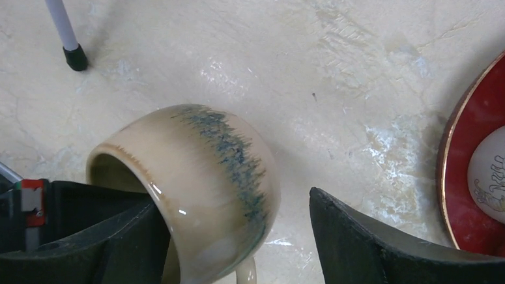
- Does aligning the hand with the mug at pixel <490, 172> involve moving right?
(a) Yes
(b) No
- (a)
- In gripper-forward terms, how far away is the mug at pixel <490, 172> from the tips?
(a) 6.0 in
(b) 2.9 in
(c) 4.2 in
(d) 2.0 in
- (b)
